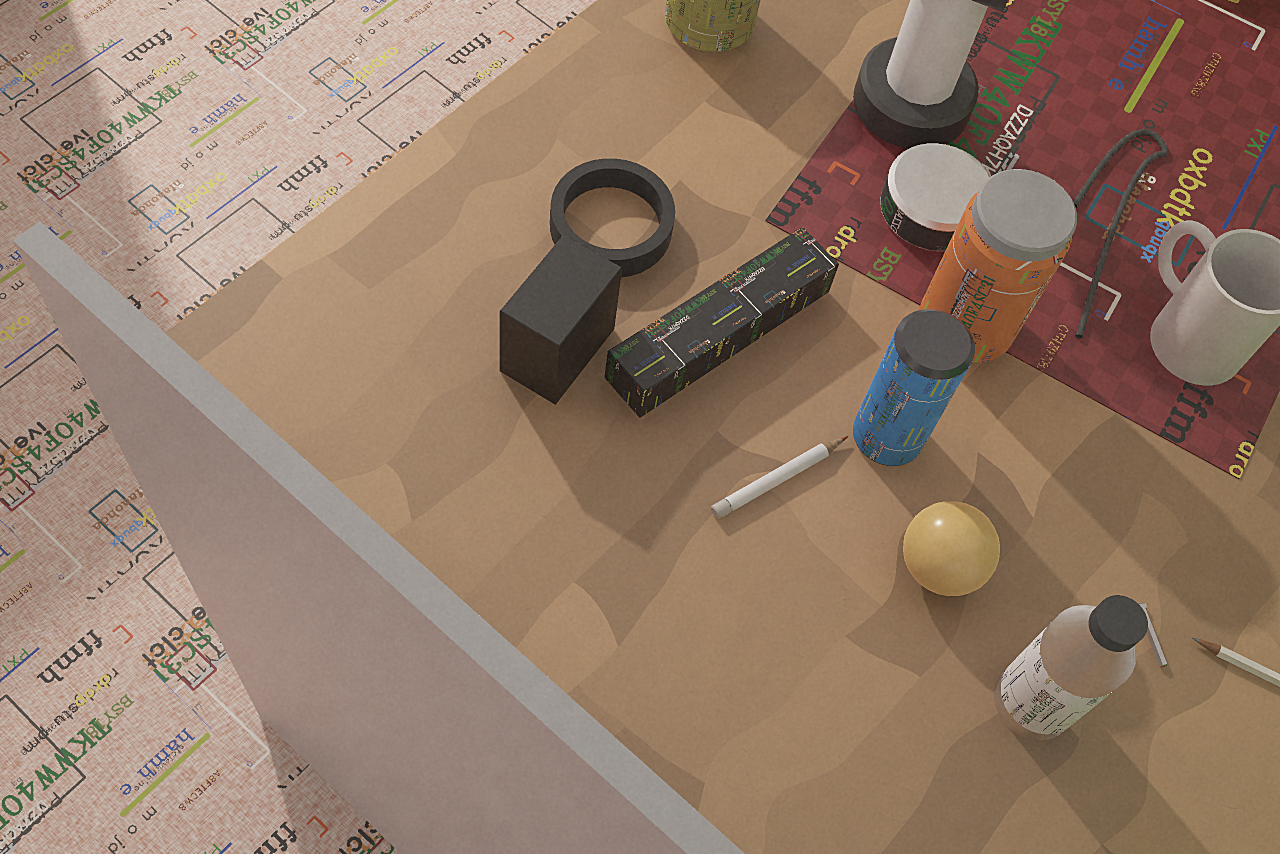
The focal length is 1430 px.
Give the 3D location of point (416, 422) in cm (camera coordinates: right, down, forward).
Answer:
(-15.9, -0.3, 101.3)

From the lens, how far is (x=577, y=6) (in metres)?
2.318

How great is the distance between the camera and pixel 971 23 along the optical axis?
1.068 m

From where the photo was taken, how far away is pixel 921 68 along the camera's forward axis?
1111 millimetres

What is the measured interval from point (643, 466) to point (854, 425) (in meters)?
0.156

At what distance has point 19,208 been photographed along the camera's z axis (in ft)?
6.709

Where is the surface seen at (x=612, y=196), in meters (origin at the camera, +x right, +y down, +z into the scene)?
(-0.022, -0.181, 1.121)

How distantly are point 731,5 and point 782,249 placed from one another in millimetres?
226

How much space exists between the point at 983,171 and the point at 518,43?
130.8 cm

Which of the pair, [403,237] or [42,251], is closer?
[42,251]

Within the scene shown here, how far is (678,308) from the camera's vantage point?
3.379 ft

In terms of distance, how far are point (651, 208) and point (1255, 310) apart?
447mm

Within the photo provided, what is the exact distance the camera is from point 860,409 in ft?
3.332

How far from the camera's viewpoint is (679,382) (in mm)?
1027

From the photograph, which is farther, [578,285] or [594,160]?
[594,160]

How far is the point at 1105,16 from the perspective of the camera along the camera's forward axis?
1.257 m

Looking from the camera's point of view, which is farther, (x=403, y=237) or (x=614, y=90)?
(x=614, y=90)

